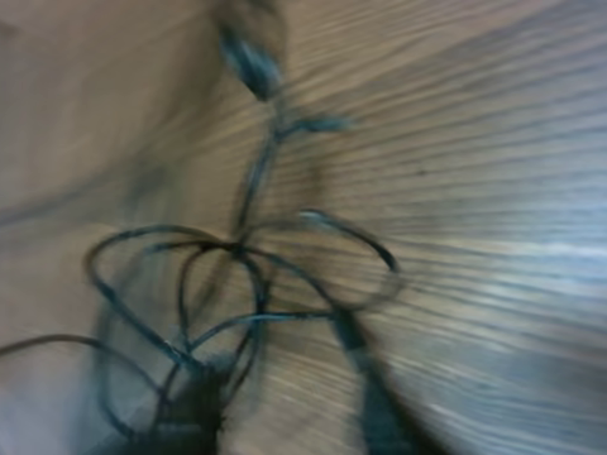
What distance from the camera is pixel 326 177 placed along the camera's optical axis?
0.921ft

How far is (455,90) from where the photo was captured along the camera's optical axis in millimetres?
229

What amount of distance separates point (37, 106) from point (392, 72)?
677mm

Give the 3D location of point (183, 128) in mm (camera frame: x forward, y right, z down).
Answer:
(396, -116, -96)

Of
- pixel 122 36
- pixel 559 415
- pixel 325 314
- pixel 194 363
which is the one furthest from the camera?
pixel 122 36

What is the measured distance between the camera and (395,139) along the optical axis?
0.250 meters

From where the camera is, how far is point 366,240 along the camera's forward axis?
0.842 ft

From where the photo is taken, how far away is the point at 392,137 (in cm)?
25.1

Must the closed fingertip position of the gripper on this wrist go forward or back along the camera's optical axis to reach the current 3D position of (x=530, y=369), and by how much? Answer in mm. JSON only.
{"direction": "forward", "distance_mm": 99}

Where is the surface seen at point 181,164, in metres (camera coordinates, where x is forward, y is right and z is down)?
(0.393, -0.118, -0.060)

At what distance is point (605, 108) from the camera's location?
0.606 feet

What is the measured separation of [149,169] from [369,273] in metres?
0.283

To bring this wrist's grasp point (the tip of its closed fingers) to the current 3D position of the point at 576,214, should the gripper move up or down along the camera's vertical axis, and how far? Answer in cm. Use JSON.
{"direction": "up", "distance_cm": 4.1}

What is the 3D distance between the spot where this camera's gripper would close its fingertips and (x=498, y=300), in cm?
14.9

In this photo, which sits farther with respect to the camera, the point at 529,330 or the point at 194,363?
the point at 194,363

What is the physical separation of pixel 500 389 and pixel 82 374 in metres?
0.472

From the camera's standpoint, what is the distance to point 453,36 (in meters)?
0.232

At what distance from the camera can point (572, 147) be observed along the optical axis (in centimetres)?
19.2

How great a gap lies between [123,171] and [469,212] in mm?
389

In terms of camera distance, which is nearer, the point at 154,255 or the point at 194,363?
the point at 194,363

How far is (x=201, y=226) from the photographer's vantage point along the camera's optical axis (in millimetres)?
364

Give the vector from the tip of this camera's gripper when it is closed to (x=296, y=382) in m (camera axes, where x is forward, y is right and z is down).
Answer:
(0.186, -0.003, 0.072)

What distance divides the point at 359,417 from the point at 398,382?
36mm

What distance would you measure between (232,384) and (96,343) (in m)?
0.238

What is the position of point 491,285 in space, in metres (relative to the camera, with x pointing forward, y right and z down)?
(0.209, 0.095, 0.029)

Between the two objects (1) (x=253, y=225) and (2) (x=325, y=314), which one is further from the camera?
(1) (x=253, y=225)

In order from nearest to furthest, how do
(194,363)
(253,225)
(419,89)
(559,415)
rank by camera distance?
1. (559,415)
2. (419,89)
3. (253,225)
4. (194,363)
